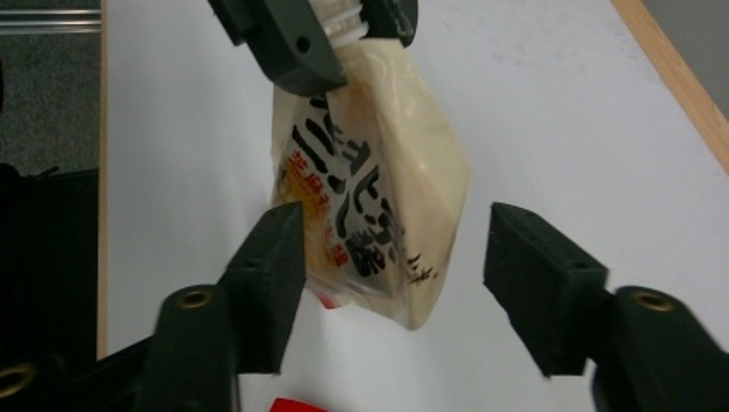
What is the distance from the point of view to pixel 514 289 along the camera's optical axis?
8.6cm

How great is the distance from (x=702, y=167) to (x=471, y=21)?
0.249 metres

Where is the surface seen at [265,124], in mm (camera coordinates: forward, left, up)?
(267, 70, 58)

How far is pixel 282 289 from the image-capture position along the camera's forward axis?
0.251 feet

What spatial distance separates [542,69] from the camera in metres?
0.350

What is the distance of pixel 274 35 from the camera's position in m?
0.075

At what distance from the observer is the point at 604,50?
381 mm

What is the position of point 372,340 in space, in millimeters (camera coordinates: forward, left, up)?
(219, -5, -79)

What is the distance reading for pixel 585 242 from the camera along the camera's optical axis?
10.92 inches

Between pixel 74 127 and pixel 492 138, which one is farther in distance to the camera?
pixel 74 127

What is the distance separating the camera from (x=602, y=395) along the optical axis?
0.218ft

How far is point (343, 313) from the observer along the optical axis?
0.223 m

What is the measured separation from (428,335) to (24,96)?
47.67 inches

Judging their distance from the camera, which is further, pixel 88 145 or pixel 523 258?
pixel 88 145

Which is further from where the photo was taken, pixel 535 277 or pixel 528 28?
pixel 528 28

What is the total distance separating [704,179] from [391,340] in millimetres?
323

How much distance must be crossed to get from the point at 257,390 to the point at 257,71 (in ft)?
0.726
